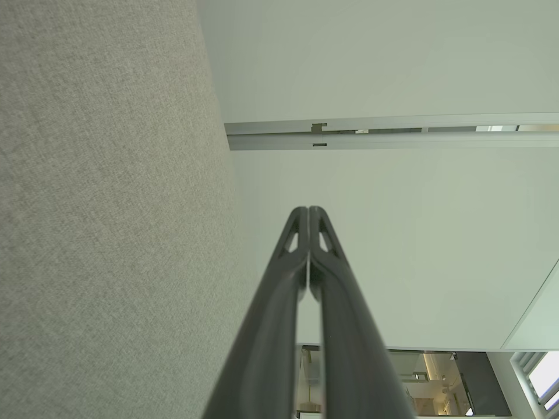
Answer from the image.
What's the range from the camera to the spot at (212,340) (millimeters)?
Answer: 335 mm
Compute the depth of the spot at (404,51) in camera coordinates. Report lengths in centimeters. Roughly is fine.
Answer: 55 cm
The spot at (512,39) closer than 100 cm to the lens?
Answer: yes
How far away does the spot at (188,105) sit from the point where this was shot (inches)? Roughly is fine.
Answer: 11 in
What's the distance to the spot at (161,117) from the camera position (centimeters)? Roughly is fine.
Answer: 24 cm
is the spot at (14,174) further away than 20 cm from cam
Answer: no
